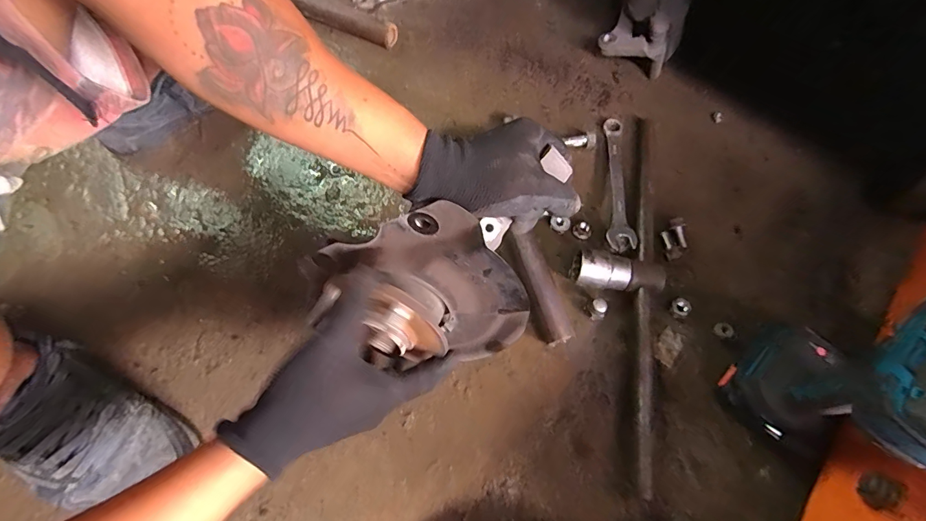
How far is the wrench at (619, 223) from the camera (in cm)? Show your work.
Opposite edges: (606, 119), (624, 253)
Physical size parallel to the image plane ≈ 17.3 cm
Apparent size = √((624 - 606)² + (253 - 119)²) = 135 px
Focal length ≈ 420 px
Distance from the camera = focal length · physical size / apparent size = 420 · 17.3 / 135 = 53.8 cm
